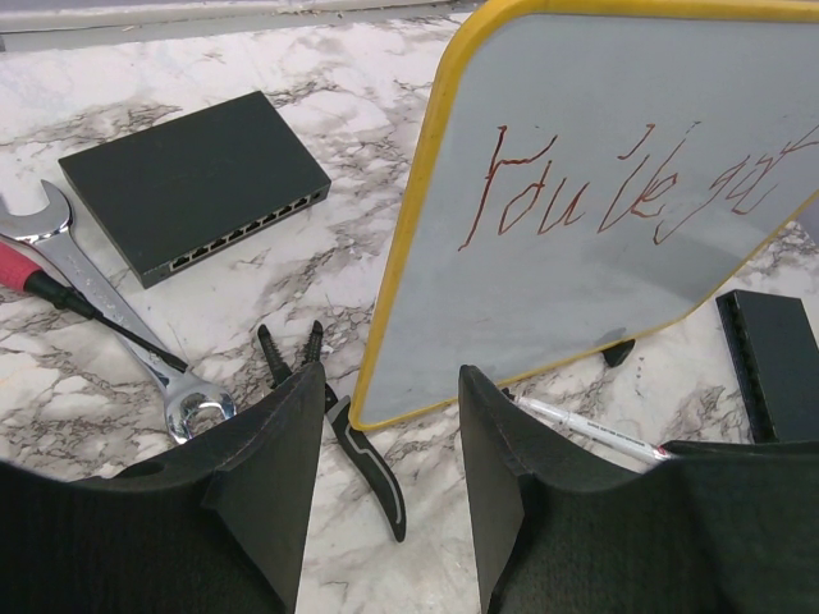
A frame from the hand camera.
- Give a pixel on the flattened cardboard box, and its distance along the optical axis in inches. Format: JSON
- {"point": null, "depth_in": null}
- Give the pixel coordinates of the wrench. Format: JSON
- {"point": [77, 269]}
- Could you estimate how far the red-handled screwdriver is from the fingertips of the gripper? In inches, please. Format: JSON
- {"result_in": 11.2}
